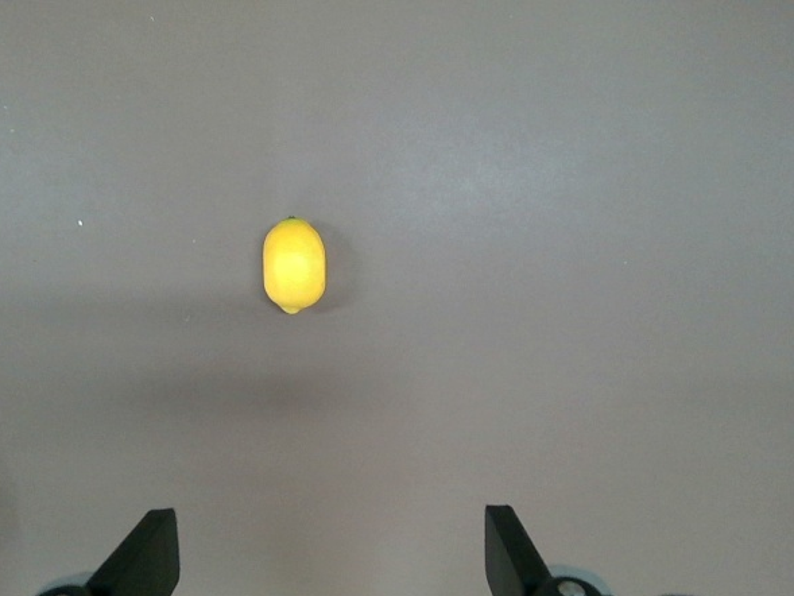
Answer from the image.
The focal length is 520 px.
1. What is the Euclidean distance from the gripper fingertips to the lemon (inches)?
The straight-line distance between the gripper tips and the lemon is 13 inches.
